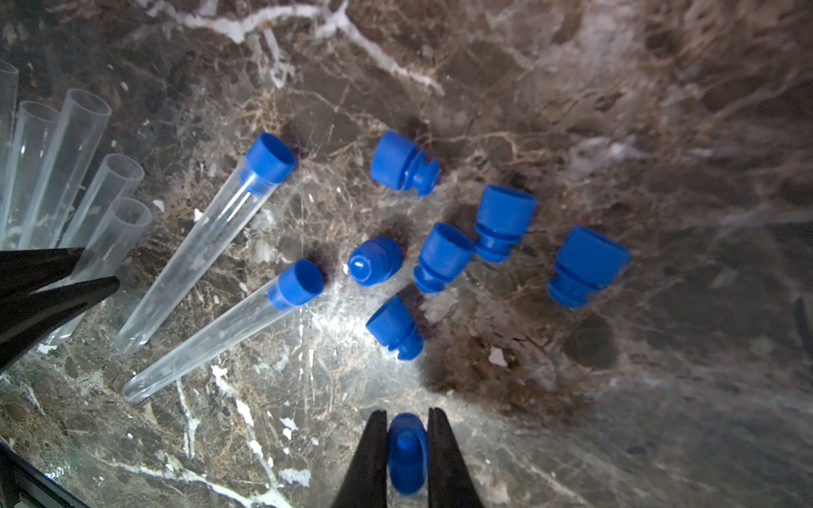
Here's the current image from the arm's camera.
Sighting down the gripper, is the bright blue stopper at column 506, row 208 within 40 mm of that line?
no
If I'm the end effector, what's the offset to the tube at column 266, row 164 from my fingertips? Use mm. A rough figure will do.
left by 51 mm, up by 71 mm, forward by 46 mm
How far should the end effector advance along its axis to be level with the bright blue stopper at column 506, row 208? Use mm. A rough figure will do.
16 mm
